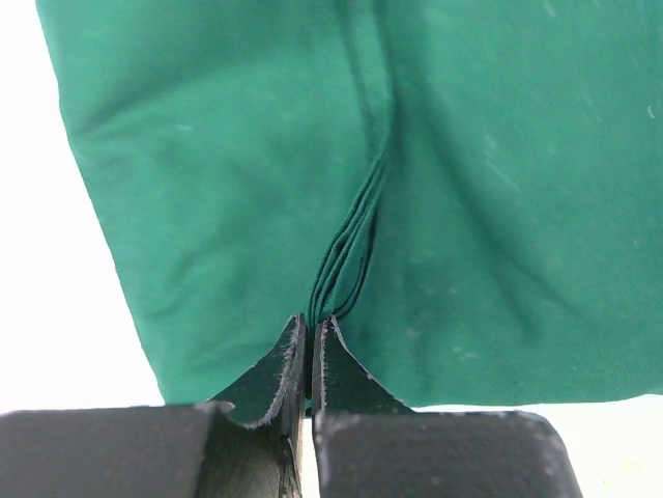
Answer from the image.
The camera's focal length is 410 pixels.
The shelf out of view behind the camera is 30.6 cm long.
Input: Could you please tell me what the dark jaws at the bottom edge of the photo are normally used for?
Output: Gripping and holding things
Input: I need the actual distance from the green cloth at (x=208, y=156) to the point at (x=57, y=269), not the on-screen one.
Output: 0.13 metres or so.
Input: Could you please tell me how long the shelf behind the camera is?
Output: The shelf behind the camera is 30.6 cm long.
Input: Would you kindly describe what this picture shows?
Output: A gripper with dark jaws is pinching a gathered fold of green cloth against a bright white background.
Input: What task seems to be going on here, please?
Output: Picking up or folding a cloth
